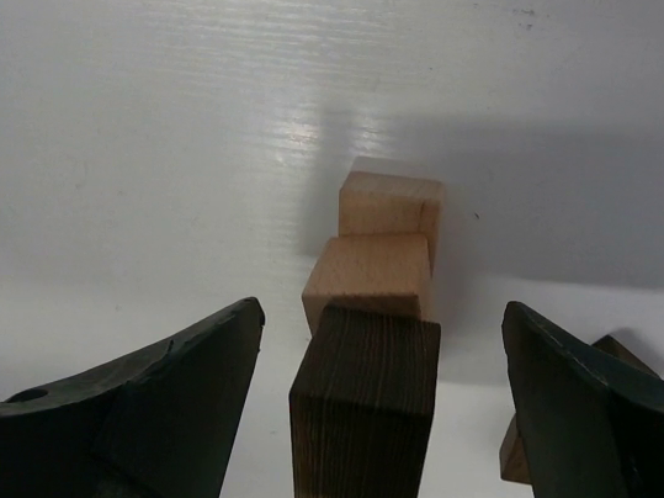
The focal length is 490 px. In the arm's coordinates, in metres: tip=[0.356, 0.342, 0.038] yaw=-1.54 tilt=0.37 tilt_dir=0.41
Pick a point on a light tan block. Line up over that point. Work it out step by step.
Light tan block: at (367, 273)
Going straight down, the gripper lands at: (380, 313)
Error right in the picture ≈ 0.000 m
Error up in the picture ≈ 0.023 m
Picture right, in the arm's axes = (cos(yaw), sin(yaw)) = (cos(-1.54), sin(-1.54)) = (0.031, -1.000)
Picture up, in the arm's axes = (-sin(yaw), cos(yaw)) = (1.000, 0.031)
Move = error right × picture right + error up × picture up = 0.000 × (0.031, -1.000) + 0.023 × (1.000, 0.031) = (0.023, 0.001) m
Goal = tip + move = (0.356, 0.342) + (0.023, 0.001) = (0.379, 0.343) m
Distance to move = √(0.023² + 0.001²) = 0.023 m
Lined up before moving (within 0.02 m)? 0.023 ≥ 0.02, so no
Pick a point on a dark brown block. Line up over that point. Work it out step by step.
Dark brown block: at (513, 451)
Going straight down, the gripper lands at: (380, 313)
Error right in the picture ≈ 0.050 m
Error up in the picture ≈ -0.076 m
Picture right, in the arm's axes = (cos(yaw), sin(yaw)) = (cos(-1.54), sin(-1.54)) = (0.031, -1.000)
Picture up, in the arm's axes = (-sin(yaw), cos(yaw)) = (1.000, 0.031)
Move = error right × picture right + error up × picture up = 0.050 × (0.031, -1.000) + (-0.076) × (1.000, 0.031) = (-0.074, -0.052) m
Goal = tip + move = (0.356, 0.342) + (-0.074, -0.052) = (0.282, 0.290) m
Distance to move = √((-0.074)² + (-0.052)²) = 0.090 m
Lined up before moving (within 0.02 m)? 0.090 ≥ 0.02, so no
